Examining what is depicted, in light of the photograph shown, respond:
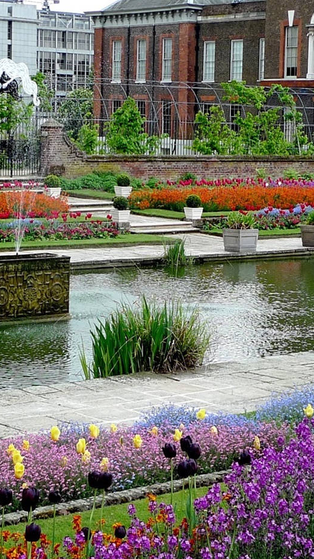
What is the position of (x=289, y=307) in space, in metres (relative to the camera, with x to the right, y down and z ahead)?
(1.94, 0.41, 15.46)

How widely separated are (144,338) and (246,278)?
818cm

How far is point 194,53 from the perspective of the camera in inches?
2176

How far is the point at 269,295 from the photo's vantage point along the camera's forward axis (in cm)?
1665

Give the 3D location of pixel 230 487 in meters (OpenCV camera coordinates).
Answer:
(0.38, 1.08, 5.54)

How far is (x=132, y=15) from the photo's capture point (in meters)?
58.4

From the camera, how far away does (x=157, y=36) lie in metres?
56.7

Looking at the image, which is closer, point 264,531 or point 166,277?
point 264,531

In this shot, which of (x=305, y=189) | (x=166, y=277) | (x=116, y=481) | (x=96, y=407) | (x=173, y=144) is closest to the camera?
(x=116, y=481)

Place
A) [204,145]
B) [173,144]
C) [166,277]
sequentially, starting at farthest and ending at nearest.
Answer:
[173,144], [204,145], [166,277]

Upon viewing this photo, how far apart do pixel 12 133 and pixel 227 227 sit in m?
16.0

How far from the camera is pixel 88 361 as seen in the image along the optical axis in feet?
37.9

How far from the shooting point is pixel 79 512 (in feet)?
20.2

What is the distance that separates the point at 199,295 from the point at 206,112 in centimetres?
3839

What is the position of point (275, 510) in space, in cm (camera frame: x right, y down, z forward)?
(59, 116, 532)

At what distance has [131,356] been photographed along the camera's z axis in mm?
10524

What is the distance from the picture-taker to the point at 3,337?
12.8 metres

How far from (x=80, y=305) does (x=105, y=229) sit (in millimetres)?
7981

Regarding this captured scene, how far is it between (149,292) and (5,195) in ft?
32.7

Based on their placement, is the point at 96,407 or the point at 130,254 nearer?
the point at 96,407

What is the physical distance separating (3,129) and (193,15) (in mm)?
21759

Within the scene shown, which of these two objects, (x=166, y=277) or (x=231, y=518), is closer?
(x=231, y=518)

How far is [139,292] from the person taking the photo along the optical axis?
53.6 ft
